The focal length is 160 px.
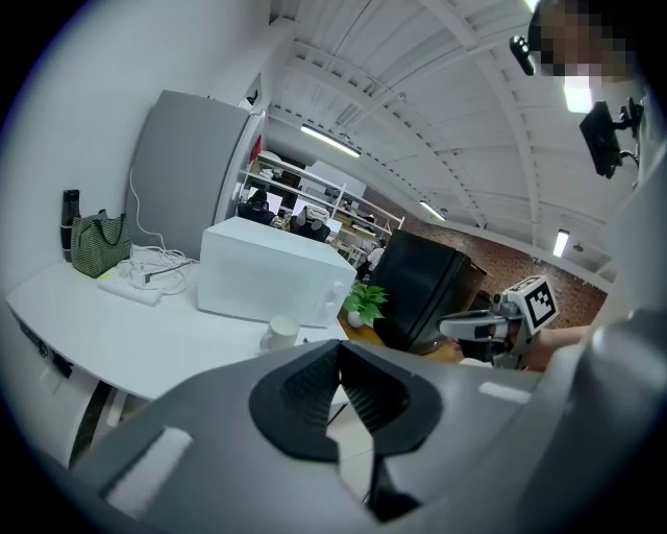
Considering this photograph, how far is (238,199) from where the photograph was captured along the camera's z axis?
0.935 meters

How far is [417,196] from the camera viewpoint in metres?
4.030

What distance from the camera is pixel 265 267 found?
398 millimetres

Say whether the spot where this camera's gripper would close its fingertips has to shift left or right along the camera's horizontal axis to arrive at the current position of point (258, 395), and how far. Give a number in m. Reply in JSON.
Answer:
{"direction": "left", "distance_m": 0.035}

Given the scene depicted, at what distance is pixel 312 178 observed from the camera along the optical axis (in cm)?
303.5

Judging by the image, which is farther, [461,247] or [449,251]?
[461,247]

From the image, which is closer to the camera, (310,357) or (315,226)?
(310,357)

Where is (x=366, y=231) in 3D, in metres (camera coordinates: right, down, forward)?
(0.757, -0.826, 3.703)

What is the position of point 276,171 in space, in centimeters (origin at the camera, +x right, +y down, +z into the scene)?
(-136.5, -220.1, 325.5)

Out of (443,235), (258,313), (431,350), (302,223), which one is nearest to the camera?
(258,313)

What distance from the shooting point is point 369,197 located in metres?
4.461

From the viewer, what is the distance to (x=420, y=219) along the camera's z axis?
16.007ft

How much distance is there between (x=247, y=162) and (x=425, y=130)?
2405 millimetres

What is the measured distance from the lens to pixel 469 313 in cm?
23.1

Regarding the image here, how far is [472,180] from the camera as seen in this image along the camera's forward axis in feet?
6.837

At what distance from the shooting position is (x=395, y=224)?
439.6cm

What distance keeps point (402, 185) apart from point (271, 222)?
11.603ft

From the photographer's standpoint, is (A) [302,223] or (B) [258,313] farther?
(A) [302,223]

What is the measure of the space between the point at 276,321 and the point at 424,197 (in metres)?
5.017

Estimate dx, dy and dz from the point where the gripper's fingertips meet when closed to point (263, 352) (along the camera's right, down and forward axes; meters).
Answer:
(-0.196, 0.175, 0.252)

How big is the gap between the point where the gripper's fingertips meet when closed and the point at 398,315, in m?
0.594

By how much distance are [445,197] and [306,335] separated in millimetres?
4435

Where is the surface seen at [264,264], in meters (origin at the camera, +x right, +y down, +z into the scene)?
(-0.186, -0.002, 0.394)

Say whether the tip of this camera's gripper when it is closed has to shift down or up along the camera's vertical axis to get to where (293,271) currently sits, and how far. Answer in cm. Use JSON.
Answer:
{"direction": "up", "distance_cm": 3.5}

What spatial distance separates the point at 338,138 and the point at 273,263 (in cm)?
358.0

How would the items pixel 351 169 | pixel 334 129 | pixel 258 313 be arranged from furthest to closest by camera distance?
pixel 351 169
pixel 334 129
pixel 258 313

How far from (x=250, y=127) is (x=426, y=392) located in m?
0.919
